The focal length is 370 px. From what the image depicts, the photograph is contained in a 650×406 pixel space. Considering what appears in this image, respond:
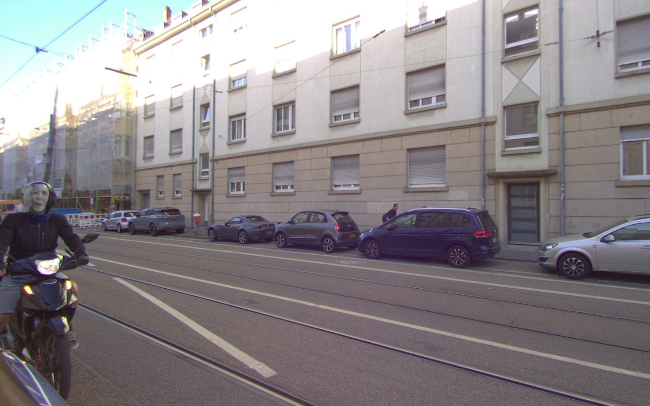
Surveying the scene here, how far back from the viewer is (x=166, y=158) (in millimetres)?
28207

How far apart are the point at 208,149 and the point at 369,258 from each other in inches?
656

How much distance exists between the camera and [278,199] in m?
20.5

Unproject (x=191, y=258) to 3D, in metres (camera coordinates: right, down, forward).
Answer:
(-4.09, 1.66, 11.40)

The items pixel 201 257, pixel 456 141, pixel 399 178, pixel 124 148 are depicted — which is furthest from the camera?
pixel 124 148

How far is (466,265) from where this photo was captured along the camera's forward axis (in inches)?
402

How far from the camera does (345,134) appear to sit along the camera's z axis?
57.9 ft

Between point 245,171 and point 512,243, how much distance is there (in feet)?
48.9

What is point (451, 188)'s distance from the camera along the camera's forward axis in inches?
566

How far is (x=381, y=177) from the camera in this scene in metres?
16.4

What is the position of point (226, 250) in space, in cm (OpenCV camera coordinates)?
(-382, 178, 1440)

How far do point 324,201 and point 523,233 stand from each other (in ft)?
29.2

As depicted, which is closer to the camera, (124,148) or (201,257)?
(201,257)

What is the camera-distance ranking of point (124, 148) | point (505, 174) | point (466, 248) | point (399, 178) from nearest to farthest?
point (466, 248), point (505, 174), point (399, 178), point (124, 148)

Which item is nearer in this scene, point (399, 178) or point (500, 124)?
point (500, 124)

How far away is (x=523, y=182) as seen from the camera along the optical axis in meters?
13.2

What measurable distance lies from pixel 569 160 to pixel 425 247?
578cm

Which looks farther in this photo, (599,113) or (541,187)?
(541,187)

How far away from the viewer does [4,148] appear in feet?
174

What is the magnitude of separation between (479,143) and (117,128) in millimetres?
30245

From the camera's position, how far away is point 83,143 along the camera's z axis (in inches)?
1332

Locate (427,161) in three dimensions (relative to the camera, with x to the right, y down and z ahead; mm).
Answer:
(4263, -1649, 15247)

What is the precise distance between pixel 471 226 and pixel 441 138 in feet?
18.2
